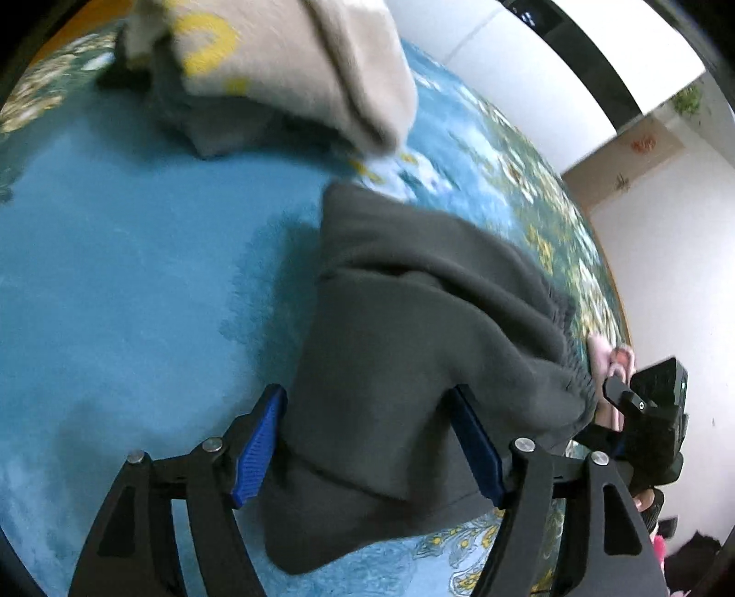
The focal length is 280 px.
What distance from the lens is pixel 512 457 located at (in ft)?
0.22

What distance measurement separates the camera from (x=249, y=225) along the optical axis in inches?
6.75

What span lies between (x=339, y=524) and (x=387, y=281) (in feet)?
0.35

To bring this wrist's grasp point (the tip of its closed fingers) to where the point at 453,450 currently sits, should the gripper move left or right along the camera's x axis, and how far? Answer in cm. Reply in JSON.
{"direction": "right", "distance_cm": 3.9}

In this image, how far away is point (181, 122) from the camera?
0.14 m

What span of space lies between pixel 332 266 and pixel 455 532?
0.20m

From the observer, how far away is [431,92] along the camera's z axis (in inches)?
20.23

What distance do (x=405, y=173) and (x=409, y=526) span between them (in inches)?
12.51

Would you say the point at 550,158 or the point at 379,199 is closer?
the point at 379,199

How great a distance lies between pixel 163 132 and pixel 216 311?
178 mm

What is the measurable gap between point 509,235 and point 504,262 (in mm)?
251

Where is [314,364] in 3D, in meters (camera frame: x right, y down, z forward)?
(-0.022, 0.020, 0.118)

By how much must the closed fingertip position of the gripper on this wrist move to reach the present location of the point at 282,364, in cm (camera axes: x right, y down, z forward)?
(-4.6, -0.8, 2.0)

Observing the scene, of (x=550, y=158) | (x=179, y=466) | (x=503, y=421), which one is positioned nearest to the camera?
(x=179, y=466)

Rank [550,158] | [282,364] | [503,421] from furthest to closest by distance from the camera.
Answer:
1. [550,158]
2. [282,364]
3. [503,421]

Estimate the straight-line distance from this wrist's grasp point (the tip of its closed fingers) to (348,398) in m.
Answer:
0.03

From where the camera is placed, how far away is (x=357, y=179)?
0.802ft

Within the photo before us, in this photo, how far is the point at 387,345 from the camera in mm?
111

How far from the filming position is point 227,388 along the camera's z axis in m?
0.13

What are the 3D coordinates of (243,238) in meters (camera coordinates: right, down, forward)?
(-0.079, -0.051, 0.166)

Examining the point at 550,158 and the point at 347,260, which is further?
the point at 550,158

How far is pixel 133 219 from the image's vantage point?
5.08 inches

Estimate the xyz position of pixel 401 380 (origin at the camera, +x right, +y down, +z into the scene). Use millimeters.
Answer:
(14, 25, 109)

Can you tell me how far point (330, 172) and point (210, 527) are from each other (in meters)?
0.26

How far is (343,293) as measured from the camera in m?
0.12

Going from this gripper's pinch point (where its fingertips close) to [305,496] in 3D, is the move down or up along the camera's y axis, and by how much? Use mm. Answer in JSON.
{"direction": "down", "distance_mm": 40}
